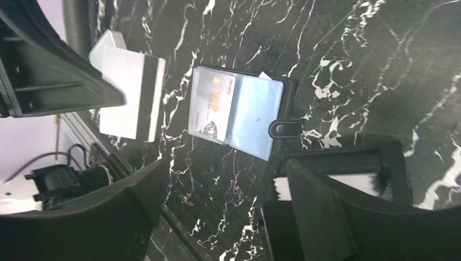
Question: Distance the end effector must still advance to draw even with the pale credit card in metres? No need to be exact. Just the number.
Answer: 0.16

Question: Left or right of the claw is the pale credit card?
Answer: left

